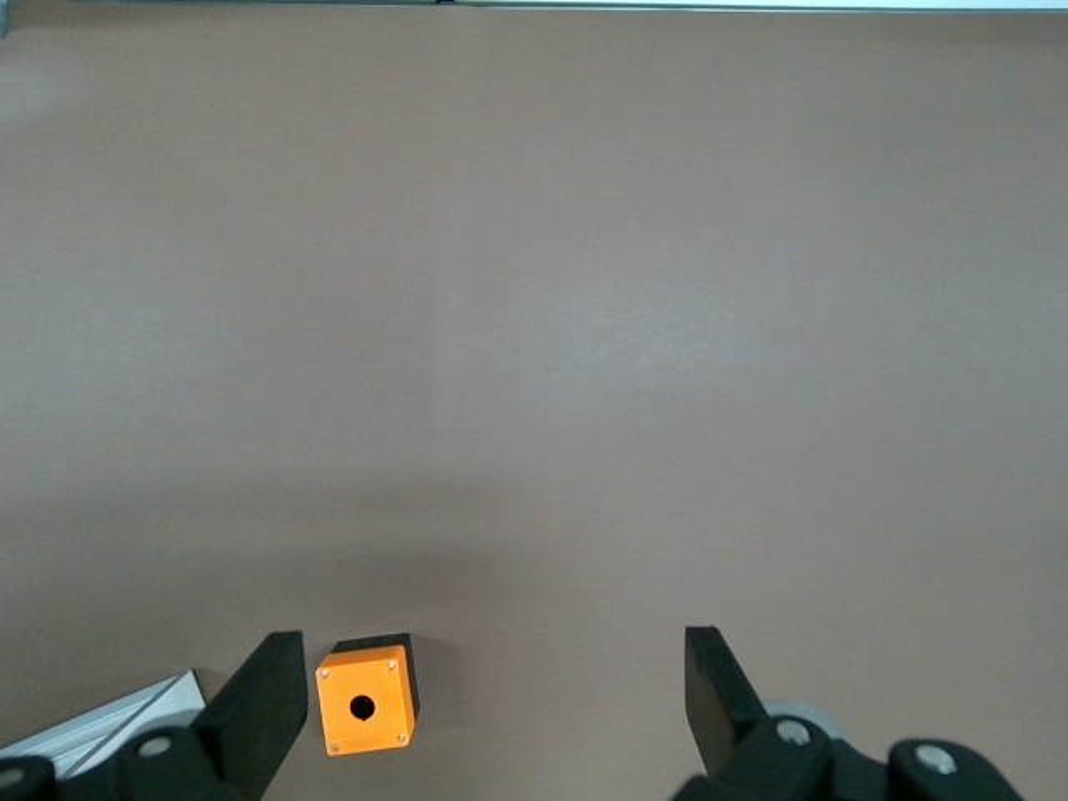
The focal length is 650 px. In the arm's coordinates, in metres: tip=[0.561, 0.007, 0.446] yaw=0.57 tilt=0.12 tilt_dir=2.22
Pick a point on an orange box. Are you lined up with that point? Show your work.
Orange box: at (364, 680)
Where the gripper would land: (527, 465)
Gap right in the picture ≈ -0.139 m
Gap up in the picture ≈ -0.177 m
Picture right, in the arm's axes = (cos(yaw), sin(yaw)) = (cos(0.57), sin(0.57)) = (0.842, 0.540)
Picture up, in the arm's axes = (-sin(yaw), cos(yaw)) = (-0.540, 0.842)
Move = gap right × picture right + gap up × picture up = -0.139 × (0.842, 0.540) + (-0.177) × (-0.540, 0.842) = (-0.021, -0.224) m
Target = tip + move = (0.561, 0.007) + (-0.021, -0.224) = (0.540, -0.217) m
Length of the move = √((-0.021)² + (-0.224)²) = 0.225 m
Lined up (within 0.02 m)? 0.225 ≥ 0.02, so no
